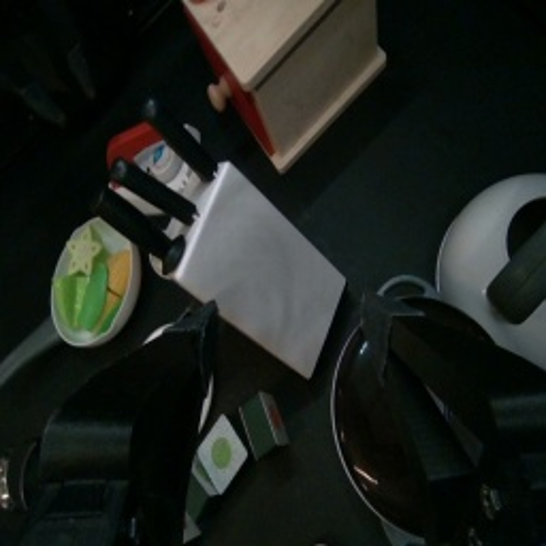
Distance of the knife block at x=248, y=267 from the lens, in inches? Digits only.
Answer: 10.0
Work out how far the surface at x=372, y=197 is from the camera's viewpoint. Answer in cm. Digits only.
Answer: 35.9
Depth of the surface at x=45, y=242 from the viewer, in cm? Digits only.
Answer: 47.5
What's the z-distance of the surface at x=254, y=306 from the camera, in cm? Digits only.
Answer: 26.4
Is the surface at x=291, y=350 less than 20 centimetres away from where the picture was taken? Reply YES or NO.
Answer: NO
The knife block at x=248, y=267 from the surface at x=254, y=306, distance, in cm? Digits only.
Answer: 2.5
